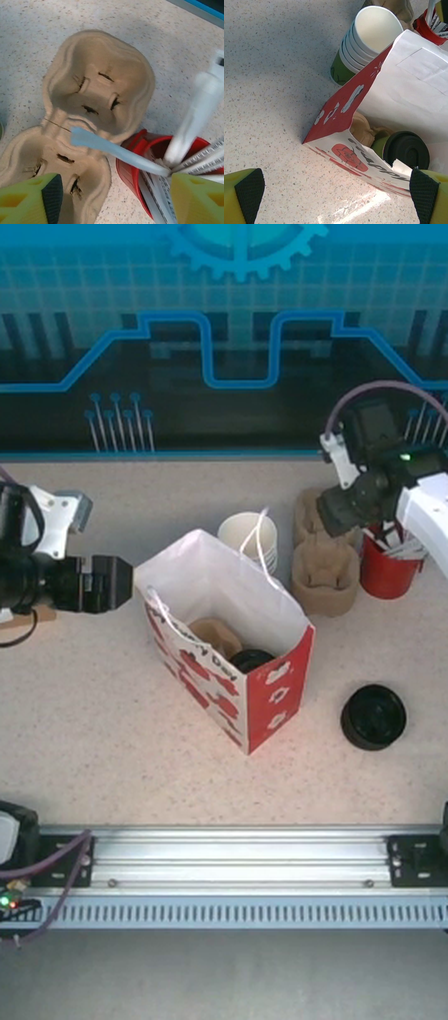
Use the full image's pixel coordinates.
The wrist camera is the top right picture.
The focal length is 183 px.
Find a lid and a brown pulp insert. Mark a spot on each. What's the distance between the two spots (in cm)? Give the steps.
Lid: pixel (404, 149), depth ≈ 29.9 cm
Brown pulp insert: pixel (364, 130), depth ≈ 37.1 cm
Difference in the image plane ≈ 5.9 cm
Depth difference = 37.1 − 29.9 = 7.2 cm
Straight-line distance = √(difference in the image plane² + depth difference²) = √(5.9² + 7.2²) = 9.3 cm
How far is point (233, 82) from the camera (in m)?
0.355
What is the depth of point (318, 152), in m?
0.327
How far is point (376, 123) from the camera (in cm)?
38.7
